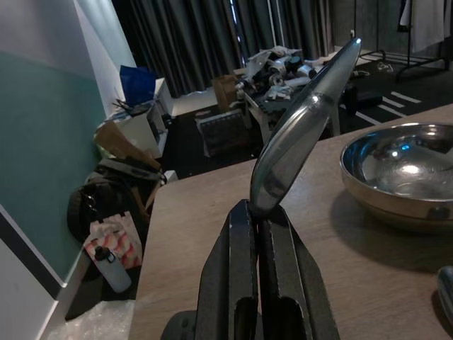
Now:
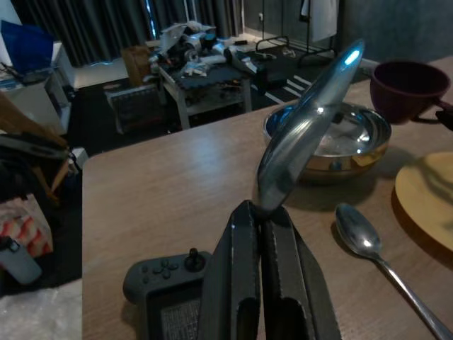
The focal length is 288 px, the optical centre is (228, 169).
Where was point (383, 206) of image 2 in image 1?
out of view
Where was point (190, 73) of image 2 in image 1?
[273, 97]
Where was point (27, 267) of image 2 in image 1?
[120, 277]
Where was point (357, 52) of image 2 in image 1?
moved
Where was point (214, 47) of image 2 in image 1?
[299, 70]
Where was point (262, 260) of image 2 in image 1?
on the gripper
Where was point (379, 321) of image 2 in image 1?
out of view
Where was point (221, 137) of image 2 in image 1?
hidden
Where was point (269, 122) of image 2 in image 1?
[346, 153]
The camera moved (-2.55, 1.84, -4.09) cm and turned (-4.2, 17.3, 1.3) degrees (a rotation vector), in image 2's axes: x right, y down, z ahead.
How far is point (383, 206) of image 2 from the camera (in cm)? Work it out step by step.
In image 1: out of view, so can't triangulate
Estimated depth ~ 34.8 cm
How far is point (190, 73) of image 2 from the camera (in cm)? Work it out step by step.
In image 1: (273, 97)
Lens distortion: small
With the camera's turn undone = (273, 97) rotated by (4.2, -17.3, -1.3) degrees = (183, 74)
Parallax in x = 183 - 190 = -7 px, too small to triangulate
Estimated depth ~ 160.7 cm
